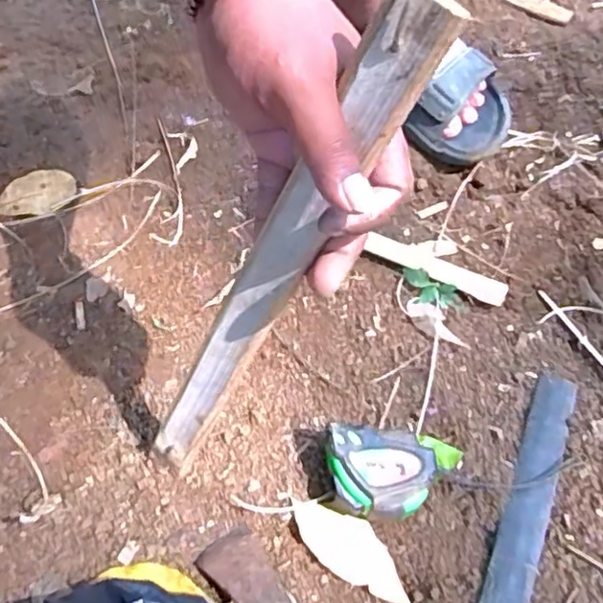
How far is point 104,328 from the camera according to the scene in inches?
22.70

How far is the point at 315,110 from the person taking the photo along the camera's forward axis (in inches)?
9.97

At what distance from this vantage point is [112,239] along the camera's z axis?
2.042 feet

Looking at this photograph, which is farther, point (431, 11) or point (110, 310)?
point (110, 310)

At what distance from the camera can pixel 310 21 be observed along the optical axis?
0.258 metres

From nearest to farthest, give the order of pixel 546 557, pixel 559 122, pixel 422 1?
pixel 422 1, pixel 546 557, pixel 559 122

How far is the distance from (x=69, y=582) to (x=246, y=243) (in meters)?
0.320

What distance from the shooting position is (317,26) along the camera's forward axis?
25.9cm

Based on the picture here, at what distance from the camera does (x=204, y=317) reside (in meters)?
0.588

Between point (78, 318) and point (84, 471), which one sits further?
point (78, 318)

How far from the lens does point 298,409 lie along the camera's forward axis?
54.7 cm

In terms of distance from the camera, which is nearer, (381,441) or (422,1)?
(422,1)

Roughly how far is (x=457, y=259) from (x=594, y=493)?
9.15 inches

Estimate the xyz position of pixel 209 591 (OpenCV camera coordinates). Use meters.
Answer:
(-0.066, 0.207, 0.471)

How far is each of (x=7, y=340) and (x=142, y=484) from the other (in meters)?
0.184

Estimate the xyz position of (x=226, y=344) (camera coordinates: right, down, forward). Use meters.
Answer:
(-0.046, 0.026, 0.397)

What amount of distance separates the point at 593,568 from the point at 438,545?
0.107 metres

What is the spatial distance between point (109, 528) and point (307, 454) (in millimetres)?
161

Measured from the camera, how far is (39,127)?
0.665 meters

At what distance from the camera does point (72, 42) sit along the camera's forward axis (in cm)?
70.9

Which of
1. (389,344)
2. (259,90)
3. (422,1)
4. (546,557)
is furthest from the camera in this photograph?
(389,344)

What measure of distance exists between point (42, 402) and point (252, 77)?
0.396 m

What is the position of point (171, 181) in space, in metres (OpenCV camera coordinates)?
(-0.134, -0.123, 0.651)
